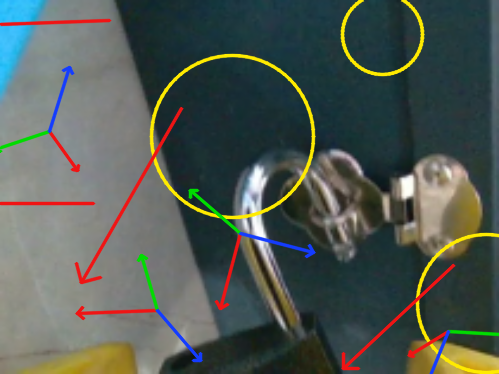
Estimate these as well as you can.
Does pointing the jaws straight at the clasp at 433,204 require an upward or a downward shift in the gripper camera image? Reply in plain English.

The gripper, to aim squarely at the clasp at 433,204, must move in the image up.

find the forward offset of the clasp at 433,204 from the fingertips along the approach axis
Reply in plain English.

The approach-axis offset between the TCP and the clasp at 433,204 is 2.0 centimeters.

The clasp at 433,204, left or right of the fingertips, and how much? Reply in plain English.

Laterally, the clasp at 433,204 lies away from the gripper tips by 3.2 centimeters right.

